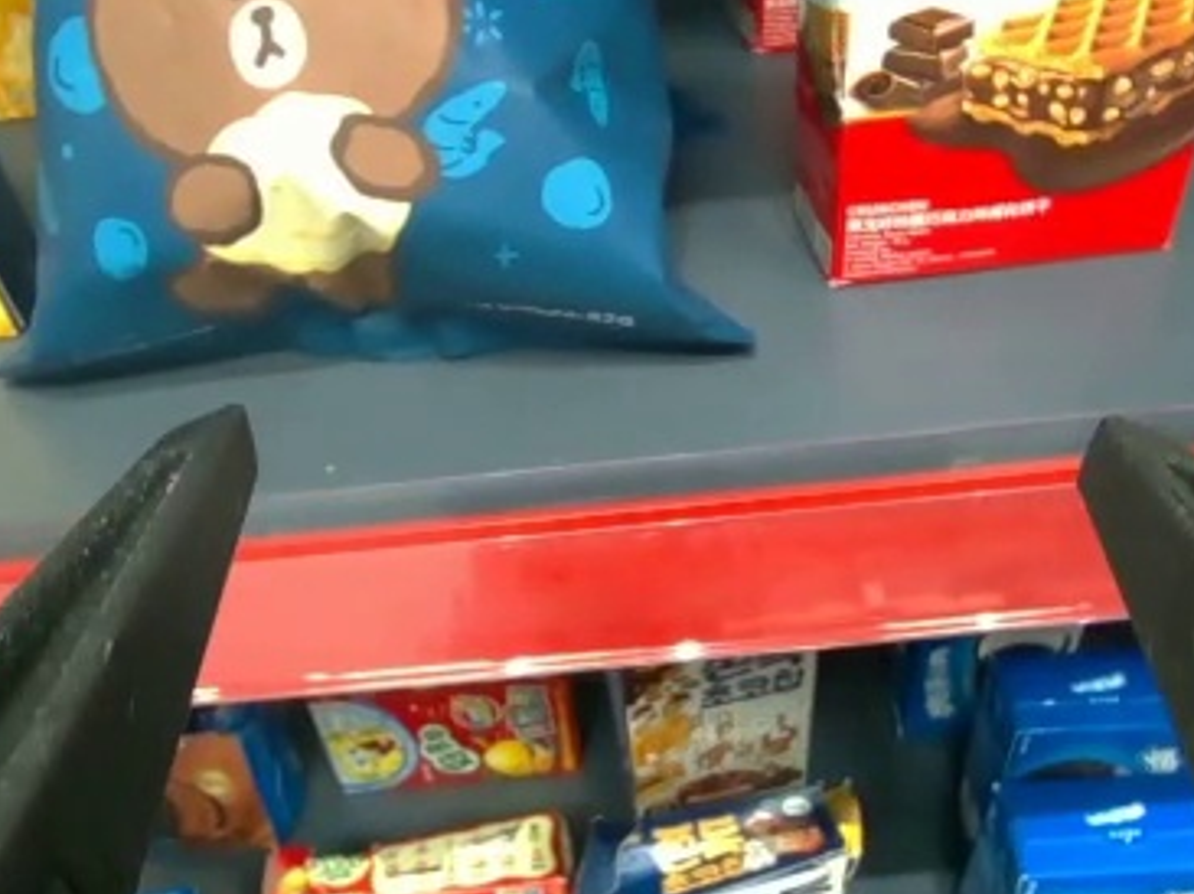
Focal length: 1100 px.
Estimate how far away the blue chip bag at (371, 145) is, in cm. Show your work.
Real size ≈ 14.9 cm
Edges: (40, 145), (670, 145)
Size in the image = 670 - 40 = 630 px
Distance = focal length * real size / size in the image = 1100 * 14.9 / 630 = 26.0 cm
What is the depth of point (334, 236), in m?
0.25
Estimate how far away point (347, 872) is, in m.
0.51
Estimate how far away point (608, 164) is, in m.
0.25
